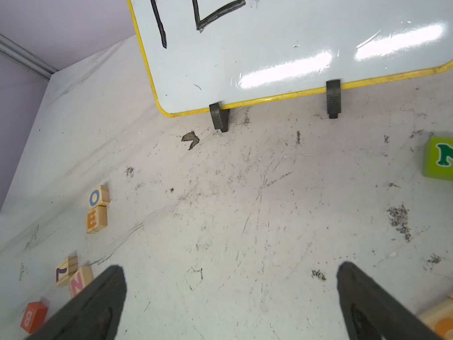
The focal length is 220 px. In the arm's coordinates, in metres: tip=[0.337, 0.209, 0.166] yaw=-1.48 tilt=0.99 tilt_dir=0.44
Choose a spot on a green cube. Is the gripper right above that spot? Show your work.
Green cube: at (452, 156)
Spot straight below the gripper: (301, 268)
Gap right in the picture: about 0.133 m
Gap up in the picture: about 0.077 m
Picture right, in the arm's axes = (cos(yaw), sin(yaw)) = (cos(-1.48), sin(-1.48)) = (0.091, -0.996)
Picture up, in the arm's axes = (-sin(yaw), cos(yaw)) = (0.996, 0.091)
Move = gap right * picture right + gap up * picture up = 0.133 * (0.091, -0.996) + 0.077 * (0.996, 0.091) = (0.089, -0.125) m
Goal = tip + move = (0.337, 0.209) + (0.089, -0.125) = (0.426, 0.084) m
Length of the move = sqrt(0.089^2 + (-0.125)^2) = 0.153 m
Lined up (within 0.02 m)? 0.153 >= 0.02, so no
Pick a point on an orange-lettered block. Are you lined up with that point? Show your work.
Orange-lettered block: at (82, 278)
Spot straight below the gripper: (301, 268)
Gap right in the picture: about -0.300 m
Gap up in the picture: about -0.016 m
Picture right, in the arm's axes = (cos(yaw), sin(yaw)) = (cos(-1.48), sin(-1.48)) = (0.091, -0.996)
Picture up, in the arm's axes = (-sin(yaw), cos(yaw)) = (0.996, 0.091)
Move = gap right * picture right + gap up * picture up = -0.300 * (0.091, -0.996) + (-0.016) * (0.996, 0.091) = (-0.043, 0.297) m
Goal = tip + move = (0.337, 0.209) + (-0.043, 0.297) = (0.294, 0.506) m
Length of the move = sqrt((-0.043)^2 + 0.297^2) = 0.300 m
Lined up (within 0.02 m)? 0.300 >= 0.02, so no
